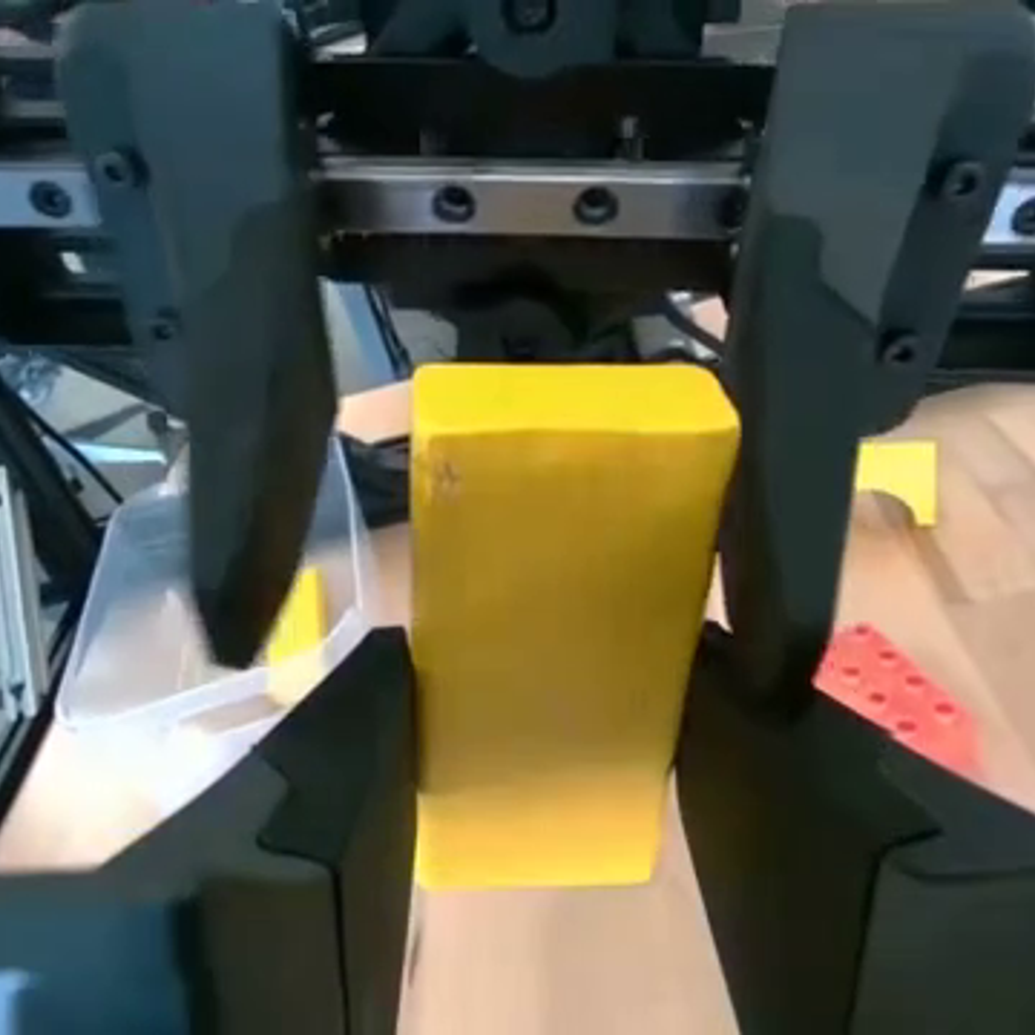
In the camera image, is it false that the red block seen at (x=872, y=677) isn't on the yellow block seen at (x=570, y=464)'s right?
yes

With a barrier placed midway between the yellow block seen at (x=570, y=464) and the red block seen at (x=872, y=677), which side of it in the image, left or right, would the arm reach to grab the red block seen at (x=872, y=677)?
right

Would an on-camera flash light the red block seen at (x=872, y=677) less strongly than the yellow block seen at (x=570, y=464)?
yes

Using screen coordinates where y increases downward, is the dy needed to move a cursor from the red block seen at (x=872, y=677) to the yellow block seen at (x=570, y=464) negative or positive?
negative

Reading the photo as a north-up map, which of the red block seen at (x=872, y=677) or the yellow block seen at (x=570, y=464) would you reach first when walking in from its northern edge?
the yellow block

